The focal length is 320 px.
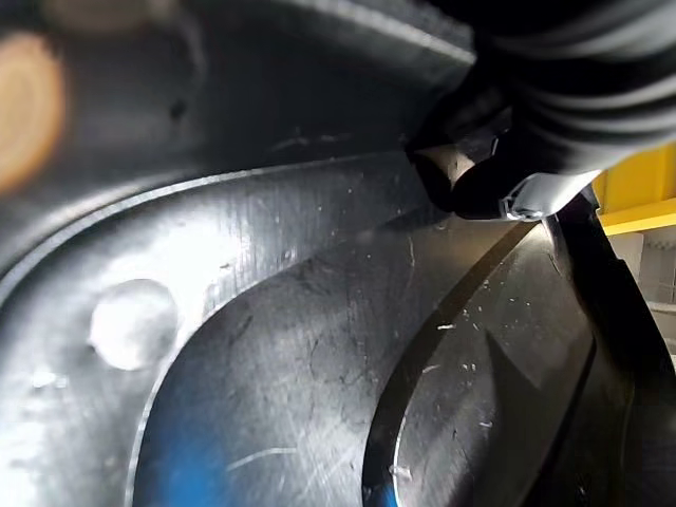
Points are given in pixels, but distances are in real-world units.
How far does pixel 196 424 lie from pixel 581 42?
17.0 cm

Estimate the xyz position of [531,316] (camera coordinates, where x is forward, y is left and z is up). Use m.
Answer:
(0.181, -0.105, -0.031)

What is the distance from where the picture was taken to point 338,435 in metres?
0.10

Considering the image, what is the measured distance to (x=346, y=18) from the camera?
100 mm

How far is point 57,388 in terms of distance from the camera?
3.65 inches

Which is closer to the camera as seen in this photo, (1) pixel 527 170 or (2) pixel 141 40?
(2) pixel 141 40

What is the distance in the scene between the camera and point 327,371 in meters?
0.11

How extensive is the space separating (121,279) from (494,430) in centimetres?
16.6

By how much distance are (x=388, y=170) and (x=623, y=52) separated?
77 mm

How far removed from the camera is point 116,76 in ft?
0.30

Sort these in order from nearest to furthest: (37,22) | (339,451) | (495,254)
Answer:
(37,22), (339,451), (495,254)

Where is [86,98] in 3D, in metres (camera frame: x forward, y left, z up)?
(0.090, 0.073, 0.046)

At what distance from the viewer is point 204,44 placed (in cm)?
9.0

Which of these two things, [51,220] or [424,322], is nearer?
[51,220]

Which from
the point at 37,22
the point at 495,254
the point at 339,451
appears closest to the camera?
the point at 37,22

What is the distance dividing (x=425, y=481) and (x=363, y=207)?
10.1cm

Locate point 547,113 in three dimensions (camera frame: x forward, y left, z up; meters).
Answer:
(0.117, -0.074, 0.054)

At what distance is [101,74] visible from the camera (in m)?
0.09

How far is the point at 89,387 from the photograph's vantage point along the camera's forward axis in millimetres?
97

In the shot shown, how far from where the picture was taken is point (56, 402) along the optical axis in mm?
92

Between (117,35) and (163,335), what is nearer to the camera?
(117,35)

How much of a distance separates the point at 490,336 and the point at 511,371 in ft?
0.16

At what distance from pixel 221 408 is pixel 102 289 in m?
0.06
